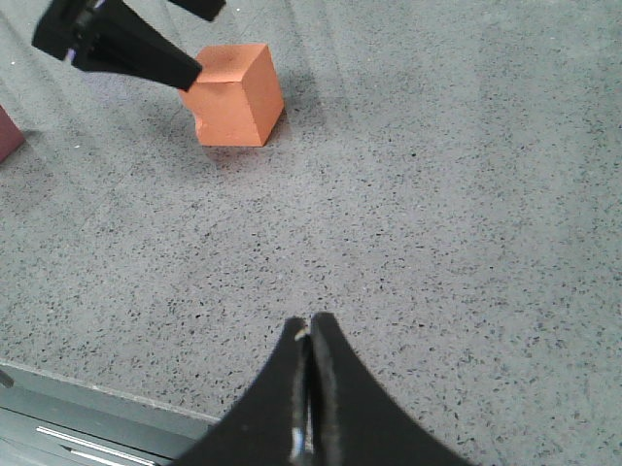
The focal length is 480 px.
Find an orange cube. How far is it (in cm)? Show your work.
Pixel: (234, 99)
Endpoints: (230, 46), (234, 145)
Span in pixels = √((234 − 230)² + (145 − 46)²) = 99 px
Actual span ≈ 8.1 cm
Distance = focal length × actual span ÷ span in pixels = 480 × 8.1 ÷ 99 = 39.3 cm
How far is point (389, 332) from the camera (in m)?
0.257
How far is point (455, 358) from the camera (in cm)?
24.0
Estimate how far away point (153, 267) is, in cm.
32.6
